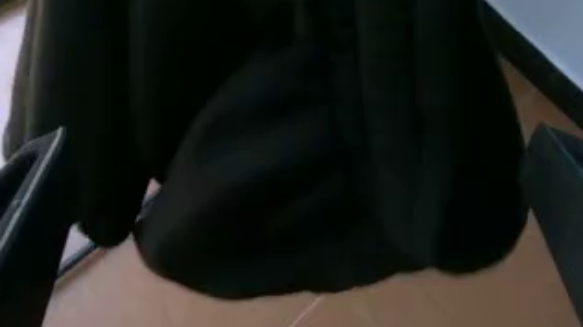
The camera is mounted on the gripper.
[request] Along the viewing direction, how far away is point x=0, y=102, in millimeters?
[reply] 1258 millimeters
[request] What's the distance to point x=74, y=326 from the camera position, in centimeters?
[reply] 111.0 centimeters
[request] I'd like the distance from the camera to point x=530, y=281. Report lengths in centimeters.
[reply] 141.7 centimeters
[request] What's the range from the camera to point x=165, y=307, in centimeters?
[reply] 117.3 centimeters
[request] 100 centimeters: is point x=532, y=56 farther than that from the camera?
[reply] yes
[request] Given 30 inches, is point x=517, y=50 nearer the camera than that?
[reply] no
